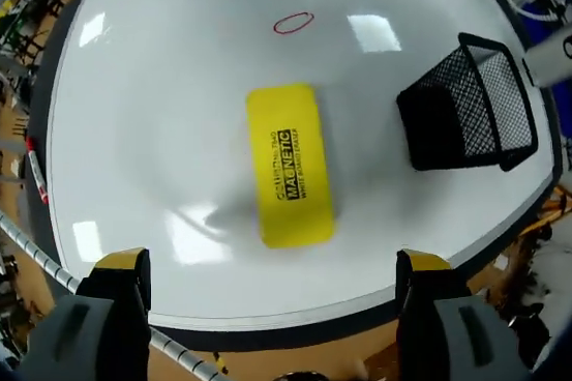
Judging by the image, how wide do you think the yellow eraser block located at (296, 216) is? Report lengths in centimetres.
4.7 centimetres
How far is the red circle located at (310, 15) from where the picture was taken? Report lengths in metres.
0.180 metres
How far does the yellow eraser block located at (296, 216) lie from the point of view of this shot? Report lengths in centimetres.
13.9 centimetres
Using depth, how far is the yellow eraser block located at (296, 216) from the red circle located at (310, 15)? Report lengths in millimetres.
187 millimetres
